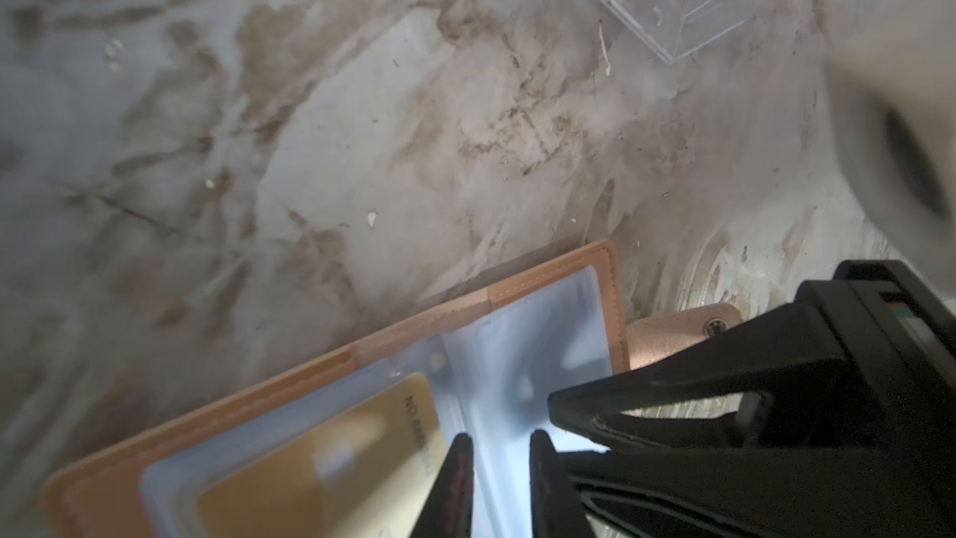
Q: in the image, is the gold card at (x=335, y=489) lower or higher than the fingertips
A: lower
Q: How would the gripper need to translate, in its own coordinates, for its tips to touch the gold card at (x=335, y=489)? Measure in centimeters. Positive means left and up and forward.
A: [4.3, -0.6, -0.6]
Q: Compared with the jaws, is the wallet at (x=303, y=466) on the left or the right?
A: left
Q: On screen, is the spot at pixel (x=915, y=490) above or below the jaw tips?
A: below
